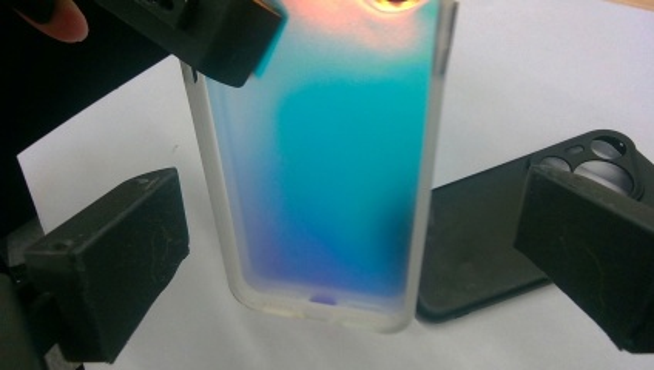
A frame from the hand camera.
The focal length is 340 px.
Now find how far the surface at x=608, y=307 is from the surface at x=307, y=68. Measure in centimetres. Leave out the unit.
9.1

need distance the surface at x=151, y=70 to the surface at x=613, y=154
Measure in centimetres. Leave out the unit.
45.5

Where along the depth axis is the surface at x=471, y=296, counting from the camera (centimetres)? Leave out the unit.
18.0

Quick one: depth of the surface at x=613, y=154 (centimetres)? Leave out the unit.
21.0

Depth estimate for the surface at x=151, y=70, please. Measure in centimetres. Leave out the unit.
40.5

